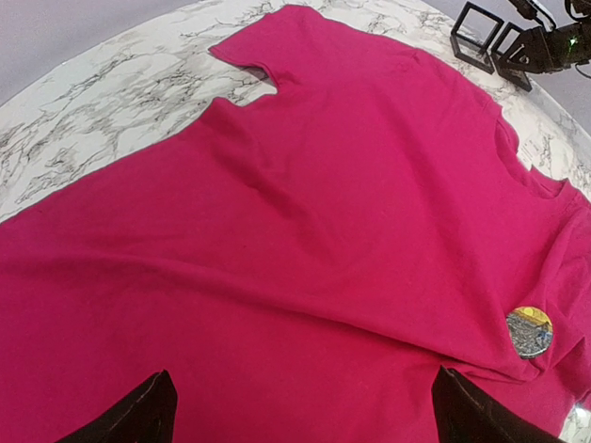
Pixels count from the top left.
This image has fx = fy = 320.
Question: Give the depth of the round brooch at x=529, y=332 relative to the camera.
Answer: 18.7 centimetres

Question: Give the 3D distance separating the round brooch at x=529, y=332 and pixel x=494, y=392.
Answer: 5.3 centimetres

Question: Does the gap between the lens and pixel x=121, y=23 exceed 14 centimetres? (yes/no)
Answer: Yes

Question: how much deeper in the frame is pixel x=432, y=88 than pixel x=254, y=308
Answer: 13.5 centimetres

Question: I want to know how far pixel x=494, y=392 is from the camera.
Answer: 18.1 centimetres

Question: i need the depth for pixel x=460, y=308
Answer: 20.5 centimetres

